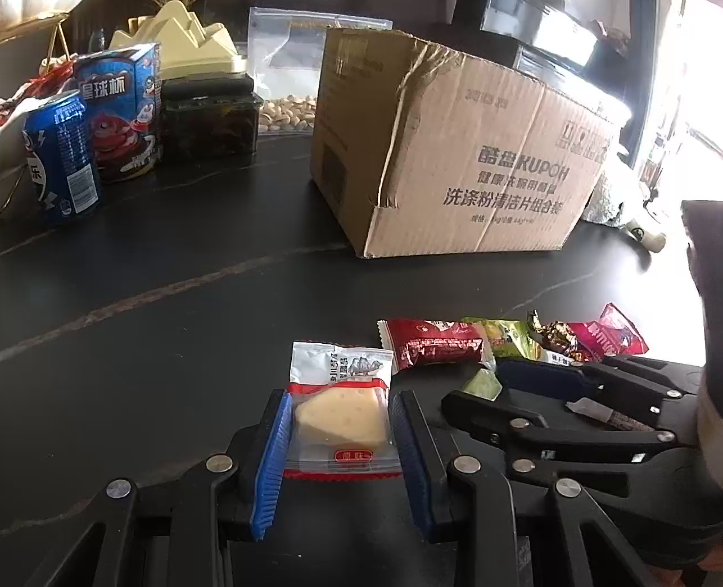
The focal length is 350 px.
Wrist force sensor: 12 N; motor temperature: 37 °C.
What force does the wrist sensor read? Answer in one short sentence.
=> The wrist force sensor reads 12 N.
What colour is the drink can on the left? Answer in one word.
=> Blue
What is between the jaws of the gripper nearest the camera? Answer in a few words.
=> a small packaged snack
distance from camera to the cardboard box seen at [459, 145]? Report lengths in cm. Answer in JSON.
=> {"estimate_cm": 19.1}
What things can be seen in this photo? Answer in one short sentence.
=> There is a cardboard box, a drink can, a clear bag of nuts, several wrapped snacks and black gripper parts on or above a dark table.
